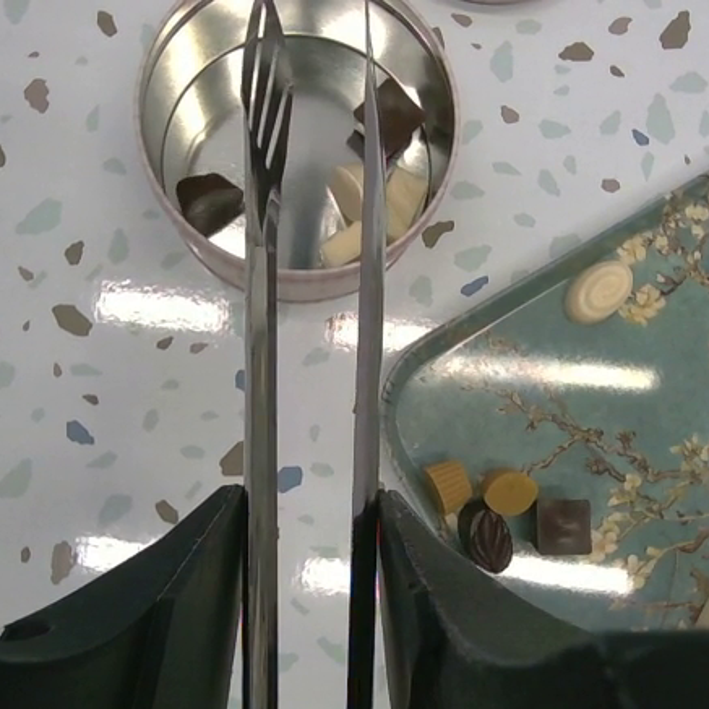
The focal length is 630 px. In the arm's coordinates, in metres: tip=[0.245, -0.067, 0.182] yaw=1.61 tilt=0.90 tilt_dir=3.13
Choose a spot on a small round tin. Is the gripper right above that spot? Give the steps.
Small round tin: at (189, 98)
Where the gripper would land: (300, 461)
Error right in the picture: about -0.057 m
Error up in the picture: about 0.177 m
Picture right, in the arm's axes = (cos(yaw), sin(yaw)) = (cos(1.61), sin(1.61)) = (-0.039, 0.999)
Picture up, in the arm's axes = (-sin(yaw), cos(yaw)) = (-0.999, -0.039)
Move = error right * picture right + error up * picture up = -0.057 * (-0.039, 0.999) + 0.177 * (-0.999, -0.039) = (-0.175, -0.064) m
Goal = tip + move = (0.245, -0.067) + (-0.175, -0.064) = (0.070, -0.131) m
Length of the move = sqrt((-0.175)^2 + (-0.064)^2) = 0.186 m
Lined up (within 0.02 m)? 0.186 >= 0.02, so no
